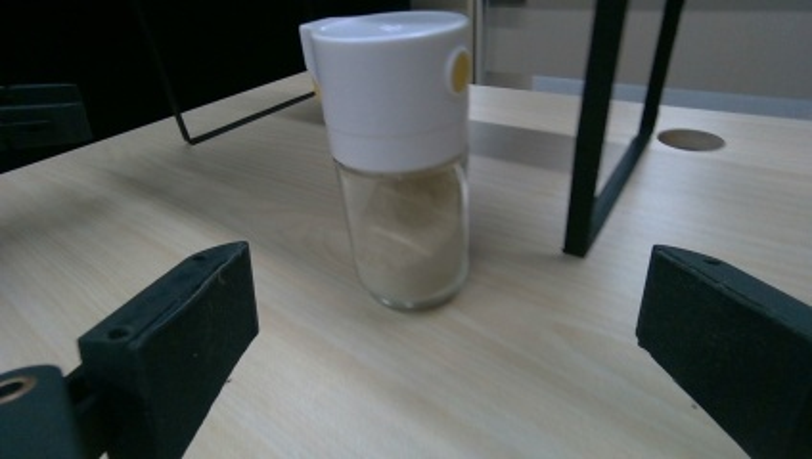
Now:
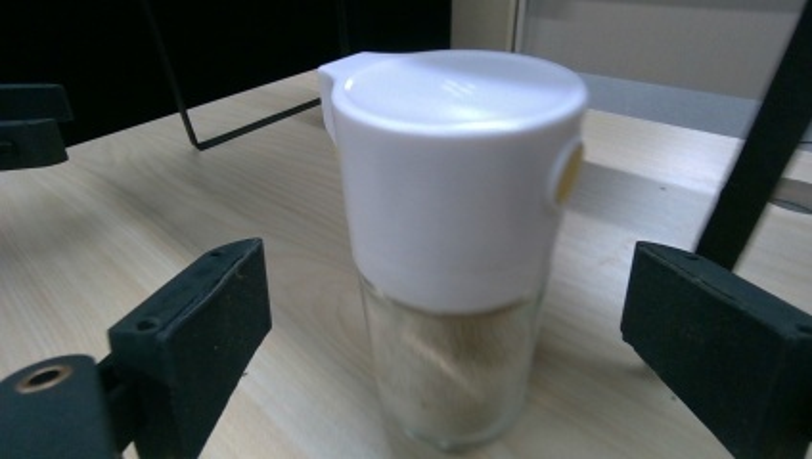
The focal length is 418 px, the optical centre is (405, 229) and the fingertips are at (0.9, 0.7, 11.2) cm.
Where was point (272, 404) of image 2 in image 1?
[278, 303]
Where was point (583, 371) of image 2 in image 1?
[513, 260]
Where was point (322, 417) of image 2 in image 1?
[317, 306]
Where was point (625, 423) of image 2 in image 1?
[545, 288]
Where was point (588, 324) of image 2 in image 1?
[521, 233]
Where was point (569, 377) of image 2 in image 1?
[503, 265]
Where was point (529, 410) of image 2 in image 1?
[473, 286]
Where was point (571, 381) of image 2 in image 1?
[504, 267]
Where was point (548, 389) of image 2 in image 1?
[487, 273]
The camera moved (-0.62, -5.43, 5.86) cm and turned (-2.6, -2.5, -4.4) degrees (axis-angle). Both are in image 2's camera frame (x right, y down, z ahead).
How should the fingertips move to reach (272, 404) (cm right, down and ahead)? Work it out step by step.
In image 1: (278, 303)
Lens distortion: small
With the camera's turn undone = (278, 303) rotated by (2.6, 2.5, 4.4) degrees = (294, 274)
Parallax in y = 274 − 404 = -130 px
Pixels from centre = 274 − 229 = 45 px
Depth = (focal length × move down − pixels from centre × move ahead) ÷ parallax = (418 × (-5.43) − 45 × 5.86) ÷ (-130) = (-2269.74 − 263.7) ÷ (-130) = -2533.44 ÷ (-130) = 19.5 cm
Right of the camera = (x − centre x) × depth ÷ focal length = (272 − 405) × 19.5 ÷ 418 = -6.2 cm
Down from the camera = (y − centre y) × depth ÷ focal length = (404 − 229) × 19.5 ÷ 418 = 8.2 cm
From the fingertips = (right, down, depth) − fingertips = (-6.2, 8.2, 19.5) − (0.9, 0.7, 11.2) = (-7.1, 7.5, 8.3) cm
Is that point where the fingertips would close? no
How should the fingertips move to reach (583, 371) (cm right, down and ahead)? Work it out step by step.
In image 1: (513, 260)
Lens distortion: small
With the camera's turn undone = (513, 260) rotated by (2.6, 2.5, 4.4) degrees = (530, 250)
Parallax in y = 250 − 371 = -121 px
Pixels from centre = 250 − 229 = 21 px
Depth = (focal length × move down − pixels from centre × move ahead) ÷ parallax = (418 × (-5.43) − 21 × 5.86) ÷ (-121) = (-2269.74 − 123.06) ÷ (-121) = -2392.8 ÷ (-121) = 19.8 cm
Right of the camera = (x − centre x) × depth ÷ focal length = (583 − 405) × 19.8 ÷ 418 = 8.4 cm
Down from the camera = (y − centre y) × depth ÷ focal length = (371 − 229) × 19.8 ÷ 418 = 6.7 cm
From the fingertips = (right, down, depth) − fingertips = (8.4, 6.7, 19.8) − (0.9, 0.7, 11.2) = (7.5, 6.0, 8.6) cm
Is that point where the fingertips would close? no
